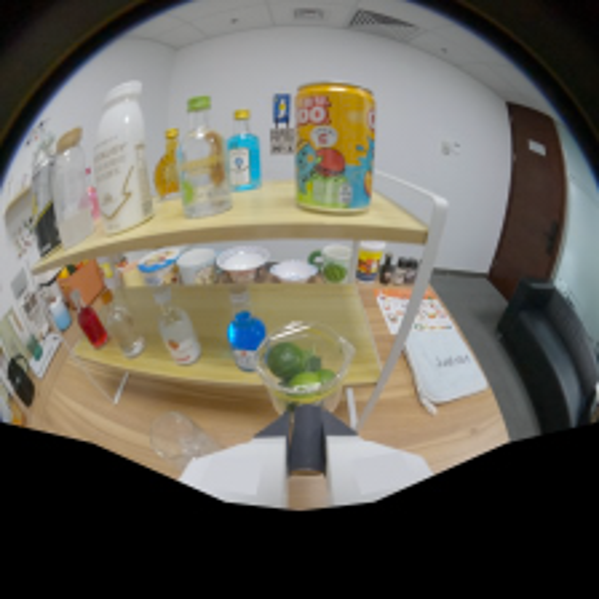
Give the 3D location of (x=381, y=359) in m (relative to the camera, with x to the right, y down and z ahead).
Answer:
(0.169, 0.122, 0.456)

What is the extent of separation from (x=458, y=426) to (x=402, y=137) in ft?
6.761

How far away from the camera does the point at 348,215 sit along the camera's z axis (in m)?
0.145

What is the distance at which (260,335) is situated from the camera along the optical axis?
0.225 m

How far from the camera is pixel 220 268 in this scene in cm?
61.8

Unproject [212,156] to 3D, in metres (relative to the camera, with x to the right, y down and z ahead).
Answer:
(-0.059, -0.098, 0.127)

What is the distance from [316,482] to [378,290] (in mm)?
536

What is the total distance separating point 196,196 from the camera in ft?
0.455

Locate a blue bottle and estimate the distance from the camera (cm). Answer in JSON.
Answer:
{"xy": [244, 151], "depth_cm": 20.0}

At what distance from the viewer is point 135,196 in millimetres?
139

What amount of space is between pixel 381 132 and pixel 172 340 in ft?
6.718

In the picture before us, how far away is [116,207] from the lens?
13.1 cm

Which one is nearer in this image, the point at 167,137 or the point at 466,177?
the point at 167,137

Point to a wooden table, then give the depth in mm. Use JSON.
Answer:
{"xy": [402, 415], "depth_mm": 349}

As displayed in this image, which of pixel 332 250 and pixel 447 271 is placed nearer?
pixel 332 250

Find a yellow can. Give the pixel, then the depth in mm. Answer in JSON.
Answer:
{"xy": [335, 148], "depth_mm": 116}

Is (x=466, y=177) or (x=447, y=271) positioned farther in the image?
(x=447, y=271)

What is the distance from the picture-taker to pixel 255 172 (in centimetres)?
22.3

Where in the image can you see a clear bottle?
[201, 161]

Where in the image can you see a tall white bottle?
(124, 159)

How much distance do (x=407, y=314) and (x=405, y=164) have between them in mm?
2035

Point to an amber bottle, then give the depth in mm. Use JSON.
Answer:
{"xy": [169, 164], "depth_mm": 209}

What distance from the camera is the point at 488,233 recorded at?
6.252 feet
